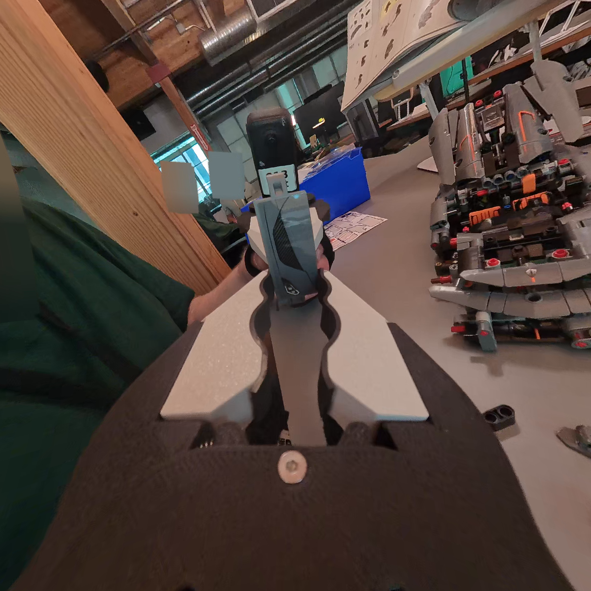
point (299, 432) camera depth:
7 in
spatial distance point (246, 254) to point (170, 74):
225 in
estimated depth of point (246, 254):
11 in
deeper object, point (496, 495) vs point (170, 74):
point (170, 74)
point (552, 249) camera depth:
7 in
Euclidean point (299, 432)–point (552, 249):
9 in
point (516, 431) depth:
5 in
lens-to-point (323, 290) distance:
5 in
